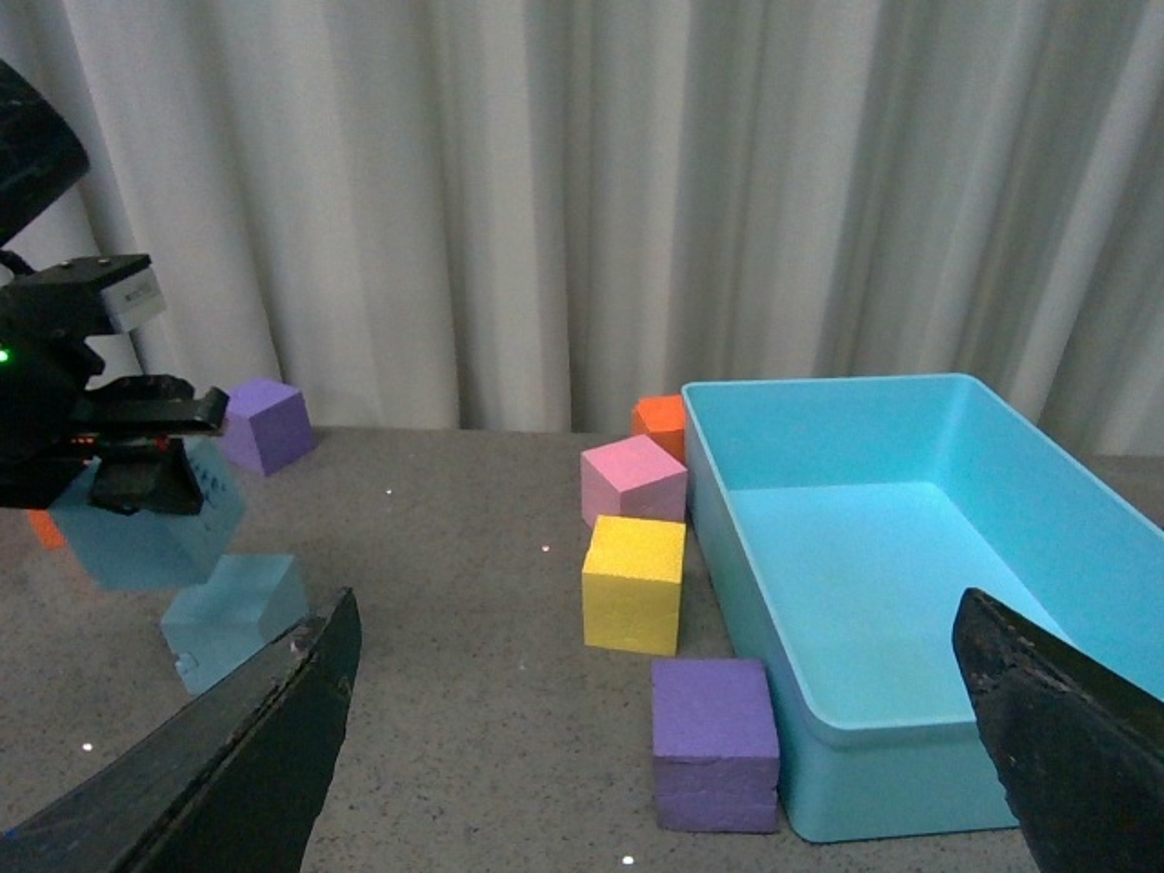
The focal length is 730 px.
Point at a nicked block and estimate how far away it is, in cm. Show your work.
Position in the image: (632, 481)
Edges: (580, 481), (686, 477)
Span in pixels = sqrt((686 - 580)**2 + (481 - 477)**2) = 106 px
Physical span ~ 8.0 cm
Depth = focal length * physical span / span in pixels = 730 * 8.0 / 106 = 55.1 cm
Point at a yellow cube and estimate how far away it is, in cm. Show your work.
Position in the image: (632, 571)
Edges: (626, 650), (636, 518)
Span in pixels = sqrt((636 - 626)**2 + (650 - 518)**2) = 132 px
Physical span ~ 8.3 cm
Depth = focal length * physical span / span in pixels = 730 * 8.3 / 132 = 45.9 cm
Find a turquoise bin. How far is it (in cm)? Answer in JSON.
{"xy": [855, 501], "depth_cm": 59.5}
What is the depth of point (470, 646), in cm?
46.3
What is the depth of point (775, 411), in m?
0.58
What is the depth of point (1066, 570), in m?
0.46
